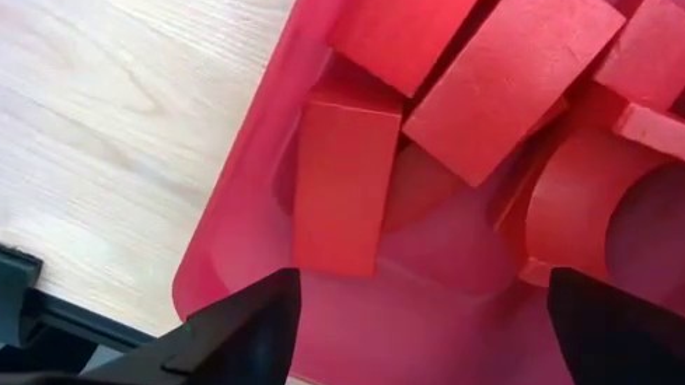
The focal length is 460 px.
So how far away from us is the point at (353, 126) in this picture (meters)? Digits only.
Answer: 0.13
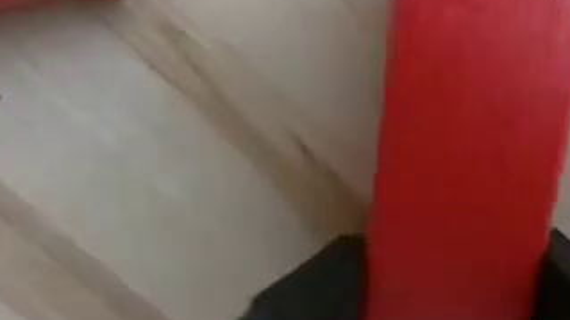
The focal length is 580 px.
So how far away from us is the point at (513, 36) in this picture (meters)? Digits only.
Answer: 0.07
